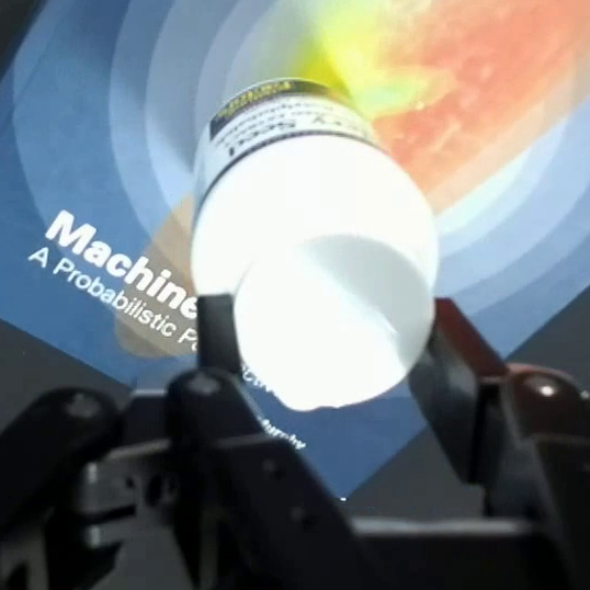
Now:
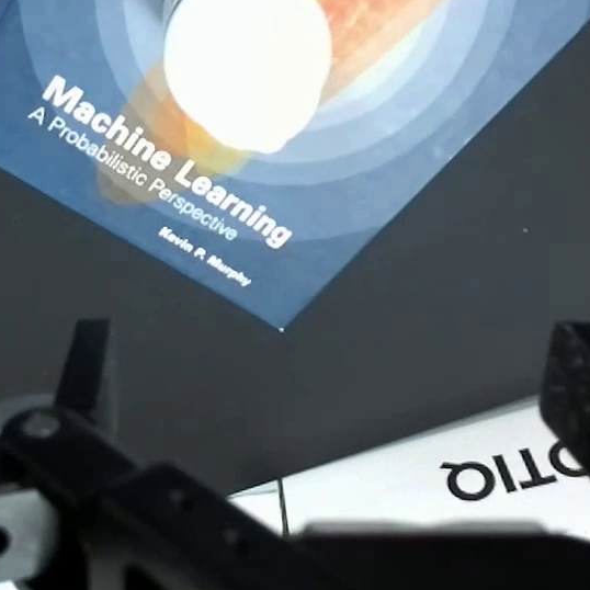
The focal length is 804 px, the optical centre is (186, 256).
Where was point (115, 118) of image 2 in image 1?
[136, 260]
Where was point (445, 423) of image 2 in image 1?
hidden
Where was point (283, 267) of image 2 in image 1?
[346, 427]
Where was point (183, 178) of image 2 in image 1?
hidden
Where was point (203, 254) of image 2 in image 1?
hidden
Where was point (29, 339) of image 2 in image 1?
hidden
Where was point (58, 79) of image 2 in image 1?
[65, 215]
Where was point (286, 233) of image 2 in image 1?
hidden
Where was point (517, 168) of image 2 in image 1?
out of view
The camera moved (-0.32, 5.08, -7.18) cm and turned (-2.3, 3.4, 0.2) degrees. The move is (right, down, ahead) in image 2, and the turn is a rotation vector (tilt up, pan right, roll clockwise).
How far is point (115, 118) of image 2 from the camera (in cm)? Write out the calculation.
Match in image 1: (136, 260)
Lens distortion: small
Corrected for the turn = (136, 260) rotated by (2.3, -3.4, -0.2) degrees = (88, 228)
Shift in y = 228 - 118 = 110 px
Pixels from centre = 228 - 256 = -28 px
Depth = (focal length · move down - pixels from centre · move ahead) / shift = (804 · 5.08 - (-28) · (-7.18)) / 110 = (4084.32 - 201.04) / 110 = 3883.28 / 110 = 35.3 cm
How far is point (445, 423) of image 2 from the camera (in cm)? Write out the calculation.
Match in image 1: hidden, so can't triangulate
Depth by eye ≈ 53.1 cm
